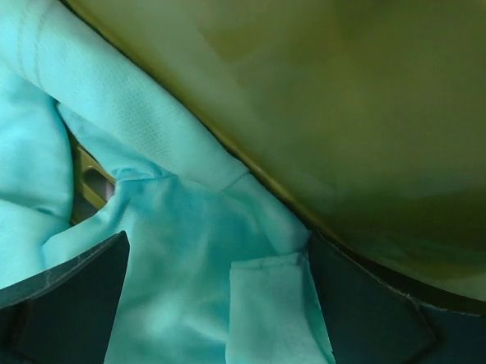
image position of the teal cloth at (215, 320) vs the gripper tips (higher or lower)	lower
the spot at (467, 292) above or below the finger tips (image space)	below
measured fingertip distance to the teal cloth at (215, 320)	3.7 cm
